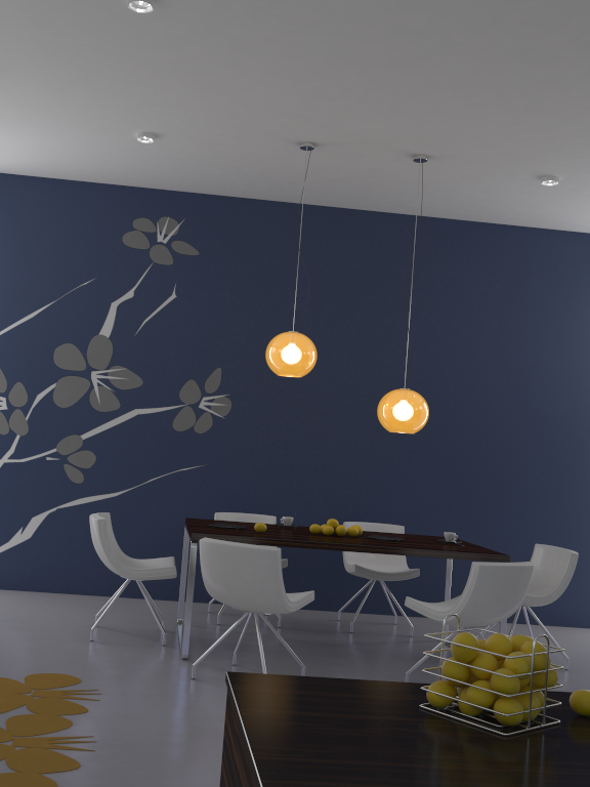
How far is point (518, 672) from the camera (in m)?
1.72
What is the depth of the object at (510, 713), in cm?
167.6
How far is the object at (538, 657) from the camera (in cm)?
173.9
